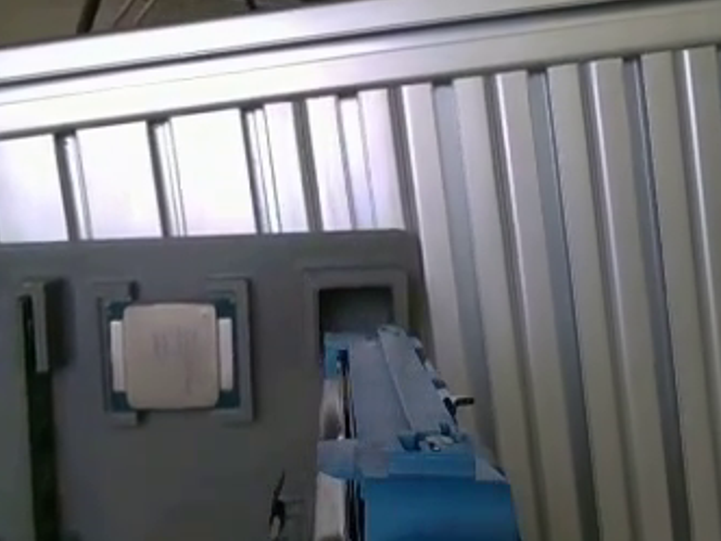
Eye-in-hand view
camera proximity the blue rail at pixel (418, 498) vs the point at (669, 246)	the blue rail at pixel (418, 498)
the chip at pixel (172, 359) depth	34.4 centimeters
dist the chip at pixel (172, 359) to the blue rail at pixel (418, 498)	23.7 centimeters
